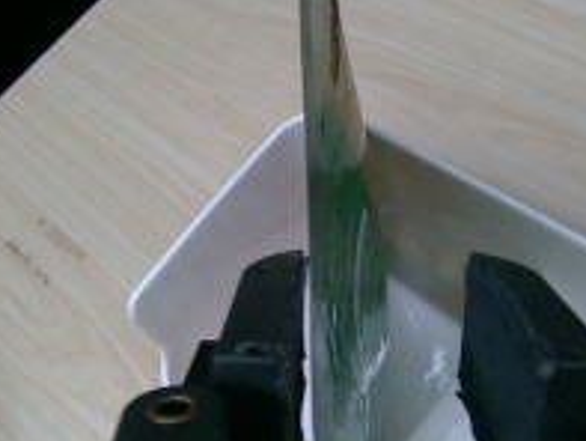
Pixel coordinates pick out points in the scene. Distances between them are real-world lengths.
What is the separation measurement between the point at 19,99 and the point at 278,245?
0.888 feet

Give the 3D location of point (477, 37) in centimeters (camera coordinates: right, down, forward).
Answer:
(10.9, -10.8, 38.4)

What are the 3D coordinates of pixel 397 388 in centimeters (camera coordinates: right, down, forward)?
(5.0, 8.0, 30.3)

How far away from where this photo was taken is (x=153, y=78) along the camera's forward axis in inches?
17.56

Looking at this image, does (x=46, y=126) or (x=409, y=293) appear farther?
(x=46, y=126)

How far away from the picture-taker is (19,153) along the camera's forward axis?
45.2cm

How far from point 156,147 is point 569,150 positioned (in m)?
0.24

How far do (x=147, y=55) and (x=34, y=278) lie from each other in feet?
0.56

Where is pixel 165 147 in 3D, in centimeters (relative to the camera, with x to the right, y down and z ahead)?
(-8.0, -4.5, 41.5)

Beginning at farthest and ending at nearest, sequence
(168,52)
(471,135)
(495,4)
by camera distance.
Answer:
(168,52) > (495,4) > (471,135)

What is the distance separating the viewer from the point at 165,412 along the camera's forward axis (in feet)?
0.23

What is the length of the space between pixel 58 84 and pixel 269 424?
0.45 m

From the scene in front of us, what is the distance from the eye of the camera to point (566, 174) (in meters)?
0.33

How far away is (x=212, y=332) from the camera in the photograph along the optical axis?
0.30m

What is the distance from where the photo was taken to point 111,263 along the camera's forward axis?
386 mm

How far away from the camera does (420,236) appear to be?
31.1 cm

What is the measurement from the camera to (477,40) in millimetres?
383

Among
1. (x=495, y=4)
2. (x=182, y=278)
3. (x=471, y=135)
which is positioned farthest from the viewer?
(x=495, y=4)

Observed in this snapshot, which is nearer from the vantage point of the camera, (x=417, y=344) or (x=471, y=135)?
(x=417, y=344)

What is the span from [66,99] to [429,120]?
0.26 m

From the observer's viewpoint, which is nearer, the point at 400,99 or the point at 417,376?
the point at 417,376

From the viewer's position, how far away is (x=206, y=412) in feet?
0.22
